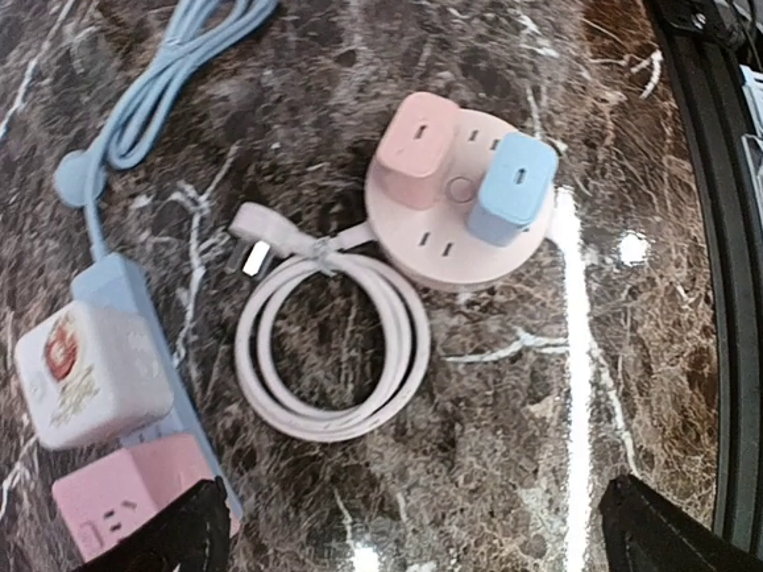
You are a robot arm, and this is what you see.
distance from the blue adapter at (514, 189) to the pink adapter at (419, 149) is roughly 0.045 m
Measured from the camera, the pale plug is 0.222 m away.
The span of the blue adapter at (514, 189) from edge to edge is 0.028 m.
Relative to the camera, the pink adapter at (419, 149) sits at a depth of 0.194 m.
